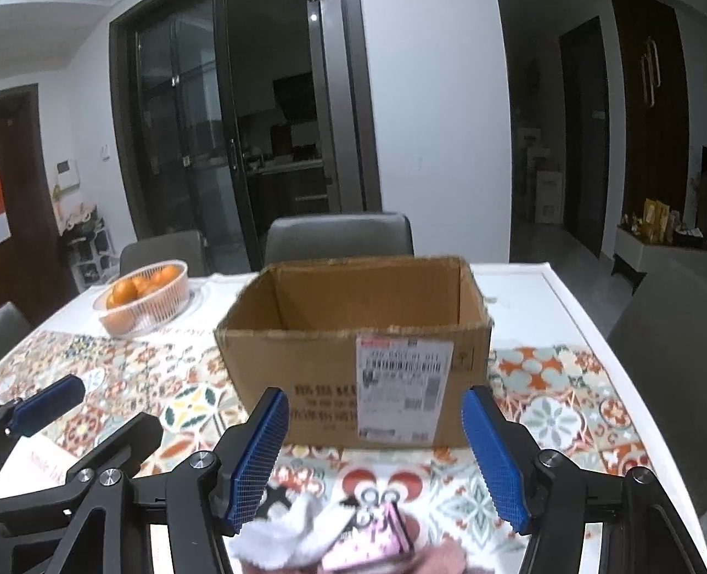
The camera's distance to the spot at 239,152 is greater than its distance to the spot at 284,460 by 1.28 meters.
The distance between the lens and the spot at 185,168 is 1.70 meters.
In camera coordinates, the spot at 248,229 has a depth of 1.78 meters.
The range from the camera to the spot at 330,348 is 0.26 meters.
